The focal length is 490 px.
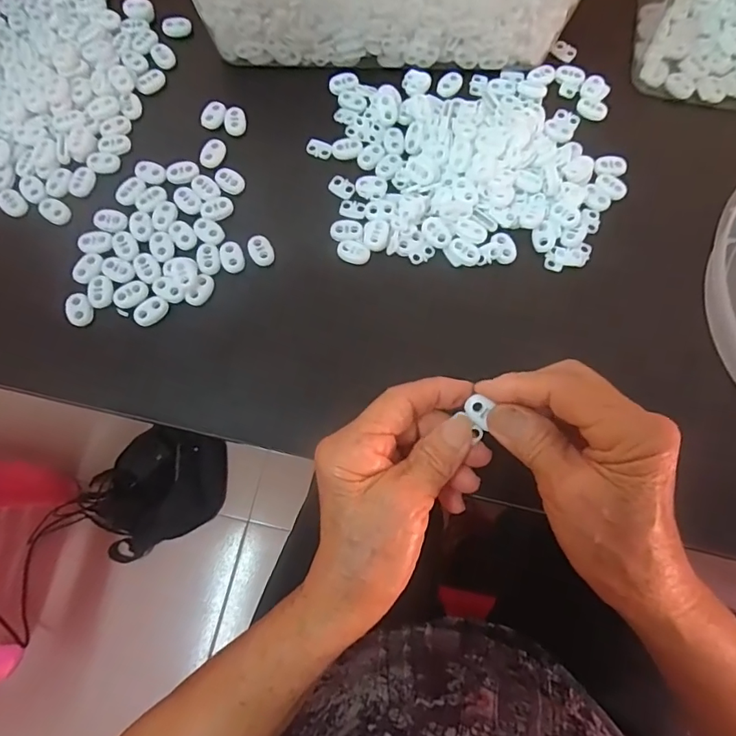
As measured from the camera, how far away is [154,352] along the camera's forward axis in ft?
1.034

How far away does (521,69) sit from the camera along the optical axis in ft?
1.251

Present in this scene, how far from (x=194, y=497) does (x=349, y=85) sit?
861 millimetres

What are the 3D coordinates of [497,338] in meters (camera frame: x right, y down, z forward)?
(0.089, -0.020, 0.335)

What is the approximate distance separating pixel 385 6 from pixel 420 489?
0.319m

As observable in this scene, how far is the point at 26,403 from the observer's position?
1257mm

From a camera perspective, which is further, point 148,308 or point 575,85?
point 575,85

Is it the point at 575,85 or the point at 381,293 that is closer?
the point at 381,293

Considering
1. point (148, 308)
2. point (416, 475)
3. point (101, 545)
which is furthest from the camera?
point (101, 545)

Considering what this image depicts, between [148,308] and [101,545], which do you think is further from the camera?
[101,545]

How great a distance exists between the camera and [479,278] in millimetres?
334

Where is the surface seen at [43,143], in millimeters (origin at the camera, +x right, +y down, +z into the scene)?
(-231, -160, 348)

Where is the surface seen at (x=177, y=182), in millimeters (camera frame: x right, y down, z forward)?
(-135, -131, 347)

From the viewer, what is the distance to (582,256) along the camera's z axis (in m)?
0.333

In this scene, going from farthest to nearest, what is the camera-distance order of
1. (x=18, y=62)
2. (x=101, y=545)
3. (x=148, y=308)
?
(x=101, y=545)
(x=18, y=62)
(x=148, y=308)

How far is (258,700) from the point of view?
241mm

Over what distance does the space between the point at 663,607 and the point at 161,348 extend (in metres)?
0.301

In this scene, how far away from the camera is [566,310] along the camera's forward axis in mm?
335

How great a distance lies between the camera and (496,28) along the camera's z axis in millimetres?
348

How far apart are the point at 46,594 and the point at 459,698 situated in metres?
0.997

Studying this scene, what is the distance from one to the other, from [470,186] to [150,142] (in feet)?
0.782

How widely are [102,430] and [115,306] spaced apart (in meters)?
0.828

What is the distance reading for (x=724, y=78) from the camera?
37.4 centimetres
